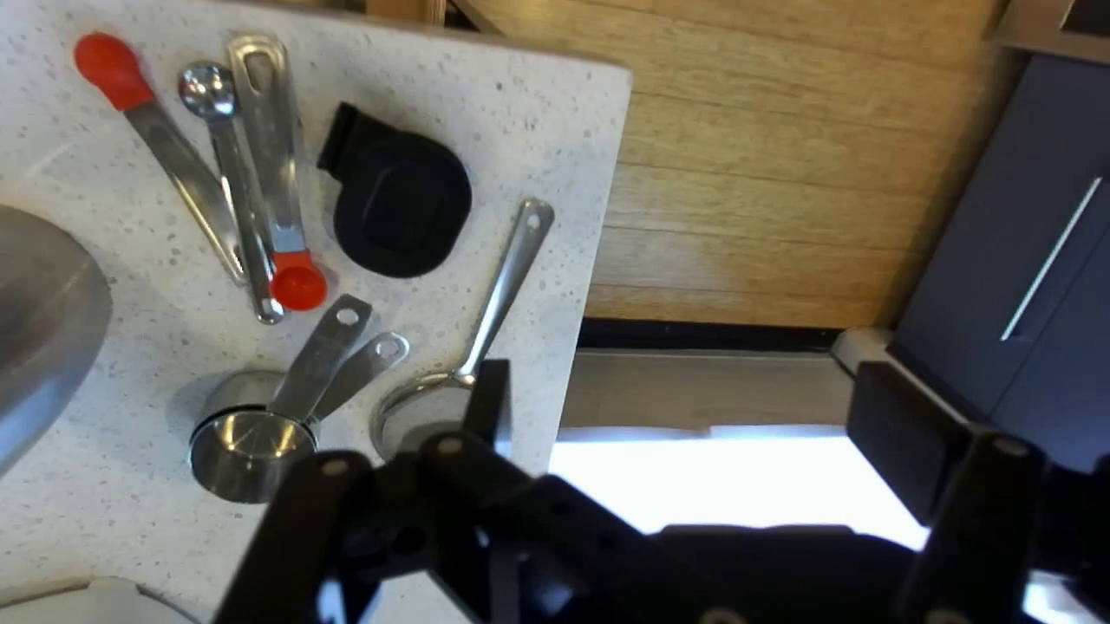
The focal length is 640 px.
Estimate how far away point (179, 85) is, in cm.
24.2
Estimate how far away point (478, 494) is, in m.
0.098
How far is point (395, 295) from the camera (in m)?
0.310
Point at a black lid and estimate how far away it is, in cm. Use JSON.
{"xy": [402, 204], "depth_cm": 27.3}
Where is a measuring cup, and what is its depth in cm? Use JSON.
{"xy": [251, 455], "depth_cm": 30.2}
